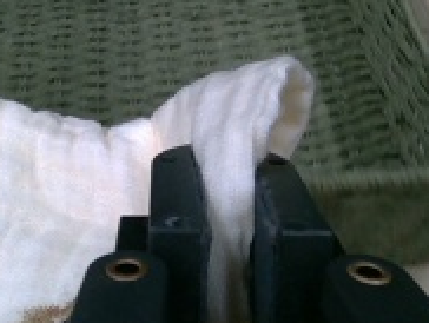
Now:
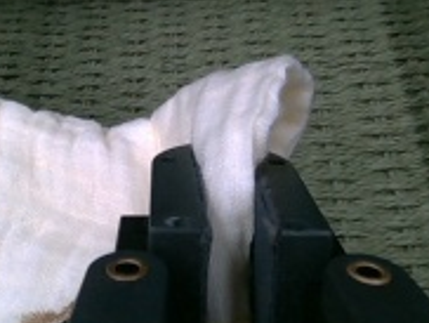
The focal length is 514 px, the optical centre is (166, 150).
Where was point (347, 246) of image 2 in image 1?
hidden
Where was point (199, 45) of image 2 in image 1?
[147, 3]
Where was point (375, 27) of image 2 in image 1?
out of view
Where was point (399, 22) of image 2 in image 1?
out of view
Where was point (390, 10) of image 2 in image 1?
out of view
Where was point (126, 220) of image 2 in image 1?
on the gripper
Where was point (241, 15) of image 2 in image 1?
out of view
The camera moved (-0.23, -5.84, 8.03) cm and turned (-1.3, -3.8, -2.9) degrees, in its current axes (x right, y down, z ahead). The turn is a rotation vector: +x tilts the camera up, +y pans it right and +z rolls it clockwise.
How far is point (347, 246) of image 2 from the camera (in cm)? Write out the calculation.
Match in image 1: hidden, so can't triangulate
Depth: about 24.3 cm
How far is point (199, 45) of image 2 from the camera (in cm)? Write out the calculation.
Match in image 1: (147, 3)
Lens distortion: small
With the camera's turn undone = (147, 3) rotated by (1.3, 3.8, 2.9) degrees = (189, -10)
Shift in y = -10 - 45 = -55 px
Pixels from centre = -10 - 150 = -160 px
Depth = (focal length * move down - pixels from centre * move ahead) / shift = (514 * (-5.84) - (-160) * 8.03) / (-55) = (-3001.76 - (-1284.8)) / (-55) = -1716.96 / (-55) = 31.2 cm
